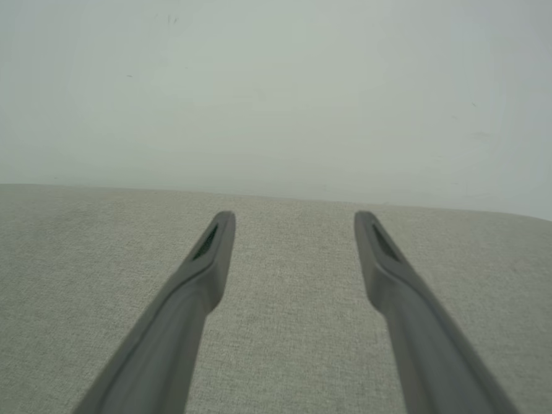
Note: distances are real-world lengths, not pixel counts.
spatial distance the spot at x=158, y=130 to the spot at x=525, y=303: 63.5 centimeters
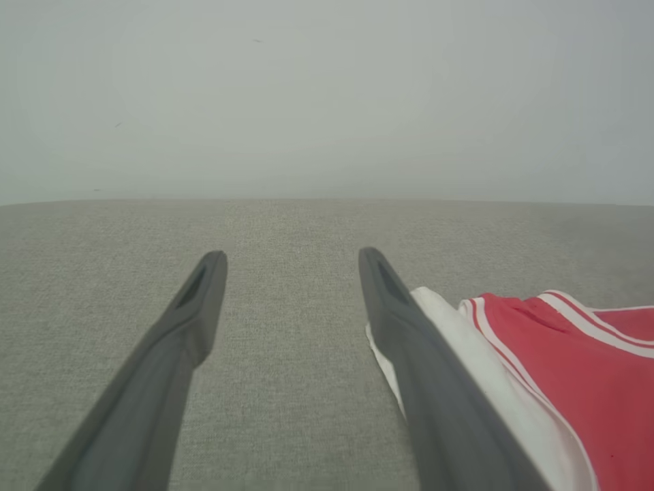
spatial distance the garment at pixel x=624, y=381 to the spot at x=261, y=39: 50.5 centimeters
